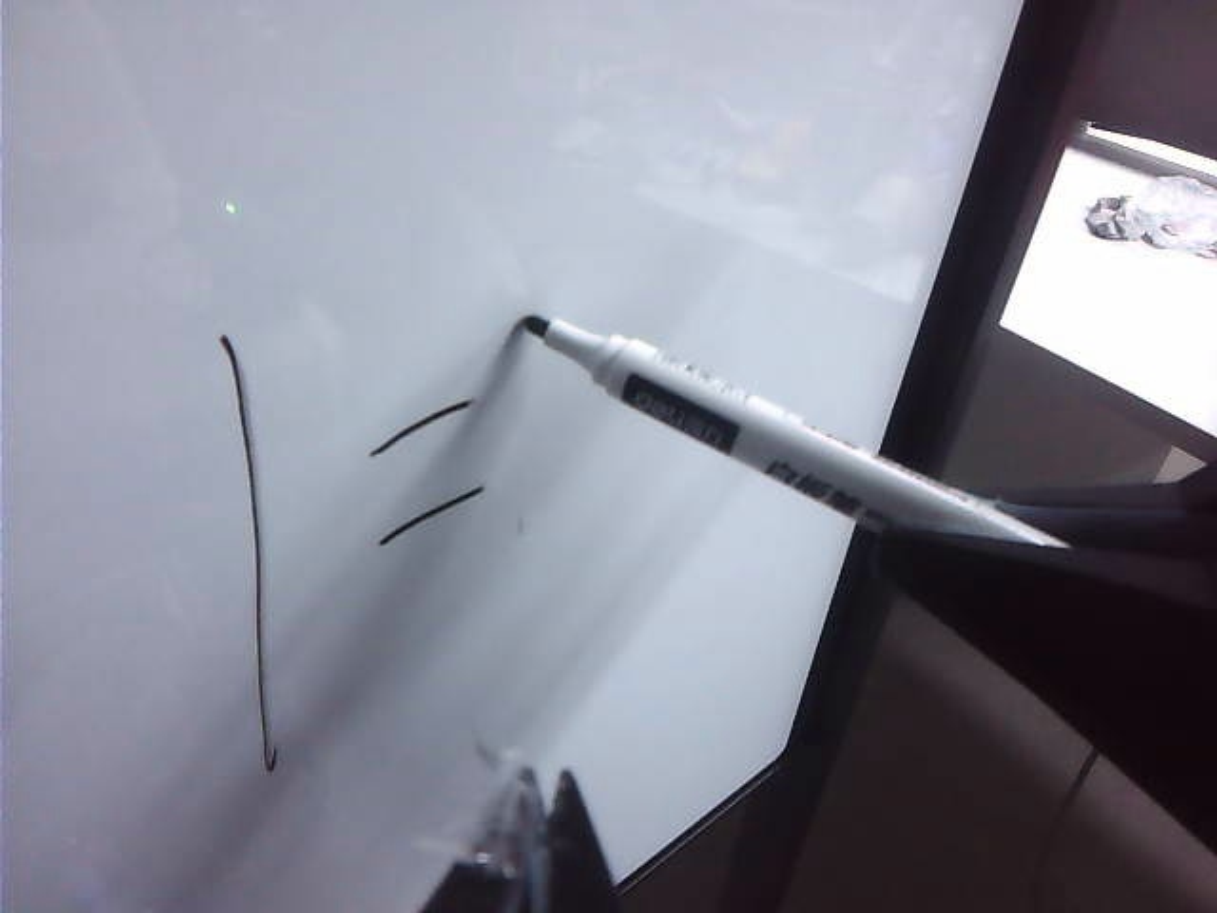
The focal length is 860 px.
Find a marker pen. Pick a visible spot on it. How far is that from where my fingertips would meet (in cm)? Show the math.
Where the fingertips would meet: at (540, 804), depth ≈ 9.5 cm
Marker pen: at (871, 489), depth ≈ 18.1 cm
Forward = object depth - fingertip depth = 18.1 - 9.5 = 8.6 cm
Right of the fingertips ≈ 6.1 cm
Down from the fingertips ≈ -3.1 cm
Straight-line distance = √(forward² + right² + down²) = √(8.6² + 6.1² + (-3.1)²) = 11.0 cm
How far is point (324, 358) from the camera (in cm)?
18.2
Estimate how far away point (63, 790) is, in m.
0.194
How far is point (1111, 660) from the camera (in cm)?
16.2
